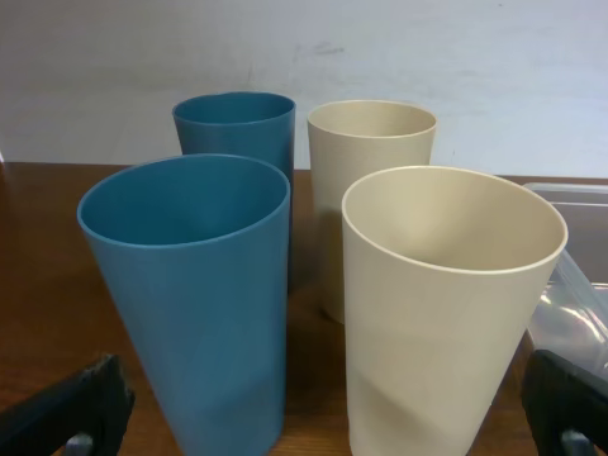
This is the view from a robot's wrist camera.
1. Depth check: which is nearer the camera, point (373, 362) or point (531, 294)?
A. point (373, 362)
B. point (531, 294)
B
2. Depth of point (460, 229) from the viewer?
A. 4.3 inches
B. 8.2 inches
B
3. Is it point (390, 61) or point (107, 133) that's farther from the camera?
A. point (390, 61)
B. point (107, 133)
B
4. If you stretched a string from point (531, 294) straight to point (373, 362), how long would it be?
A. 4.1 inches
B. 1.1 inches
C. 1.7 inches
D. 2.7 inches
D
